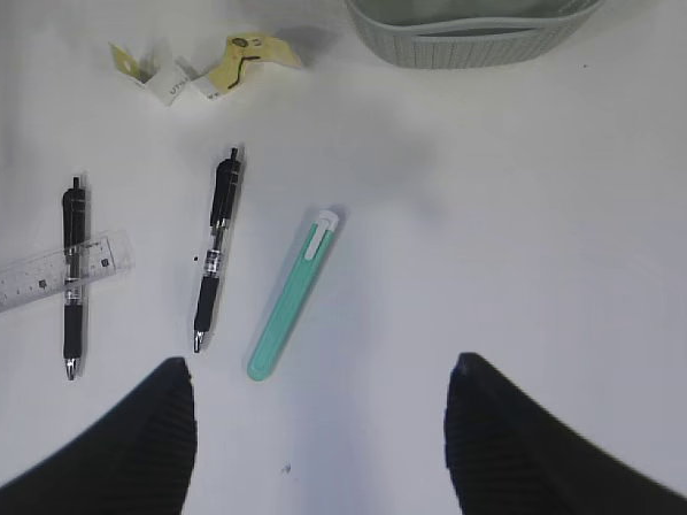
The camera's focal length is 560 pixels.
the teal knife near x=293, y=296 separation from fingertips - 26cm
